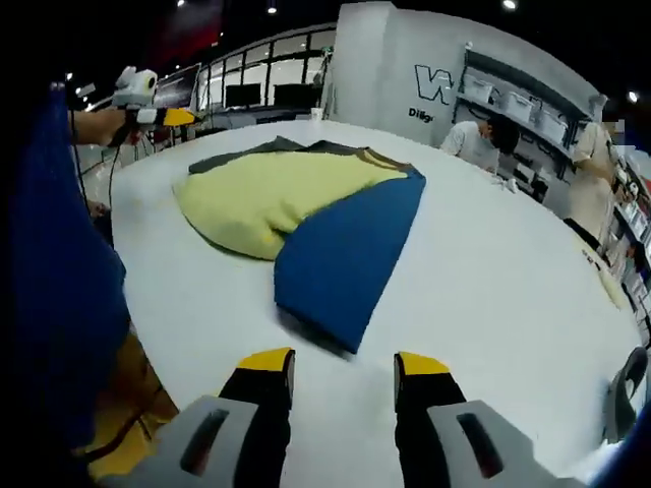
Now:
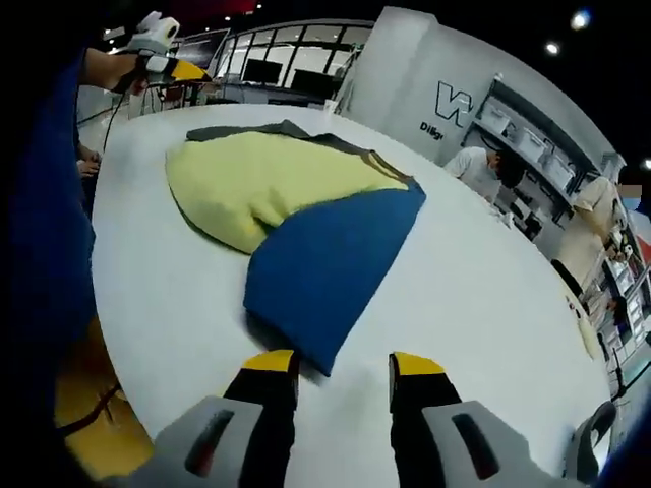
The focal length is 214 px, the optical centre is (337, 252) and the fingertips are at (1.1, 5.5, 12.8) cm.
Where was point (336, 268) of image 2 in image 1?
[350, 256]
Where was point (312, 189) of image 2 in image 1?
[317, 194]
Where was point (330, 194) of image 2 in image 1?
[334, 195]
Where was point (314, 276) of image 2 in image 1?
[332, 264]
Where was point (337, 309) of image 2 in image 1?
[357, 291]
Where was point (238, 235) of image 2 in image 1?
[259, 246]
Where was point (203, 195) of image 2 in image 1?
[220, 218]
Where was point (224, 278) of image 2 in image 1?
[253, 284]
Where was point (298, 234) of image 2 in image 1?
[312, 236]
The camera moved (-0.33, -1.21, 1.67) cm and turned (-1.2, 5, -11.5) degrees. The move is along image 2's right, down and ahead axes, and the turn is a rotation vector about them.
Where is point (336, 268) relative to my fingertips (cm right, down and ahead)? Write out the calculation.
In image 1: (350, 256)
Lens distortion: small
Corrected for the turn = (350, 256) rotated by (1.2, -5, 11.5) degrees = (331, 252)
Parallax in y = 252 − 268 = -16 px
Pixels from centre = 252 − 252 = 0 px
Depth = (focal length × move down − pixels from centre × move ahead) ÷ parallax = (214 × (-1.21) − 0 × 1.67) ÷ (-16) = (-258.94 − 0) ÷ (-16) = -258.94 ÷ (-16) = 16.2 cm
Right of the camera = (x − centre x) × depth ÷ focal length = (336 − 337) × 16.2 ÷ 214 = -0.1 cm
Down from the camera = (y − centre y) × depth ÷ focal length = (268 − 252) × 16.2 ÷ 214 = 1.2 cm
Offset = (right, down, depth) − fingertips = (-0.1, 1.2, 16.2) − (1.1, 5.5, 12.8) = (-1.2, -4.3, 3.4) cm
Between the fingers? no
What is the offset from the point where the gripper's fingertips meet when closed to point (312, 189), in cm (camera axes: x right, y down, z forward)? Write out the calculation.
In image 1: (317, 194)
Lens distortion: small
Corrected for the turn = (317, 194) rotated by (1.2, -5, 11.5) degrees = (311, 184)
Parallax in y = 184 − 189 = -5 px, too small to triangulate
Estimated depth ≈ 27.2 cm
Right of the camera ≈ -3.2 cm
Down from the camera ≈ -8.3 cm
Offset = (right, down, depth) − fingertips = (-3.2, -8.3, 27.2) − (1.1, 5.5, 12.8) = (-4.3, -13.8, 14.4) cm
Between the fingers? no
